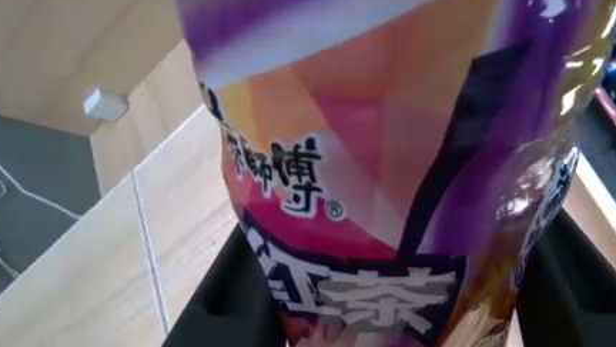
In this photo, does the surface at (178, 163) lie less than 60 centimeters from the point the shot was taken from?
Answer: yes
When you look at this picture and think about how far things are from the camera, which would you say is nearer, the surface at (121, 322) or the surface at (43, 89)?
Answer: the surface at (121, 322)
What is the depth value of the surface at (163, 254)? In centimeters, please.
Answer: 39.6 centimeters
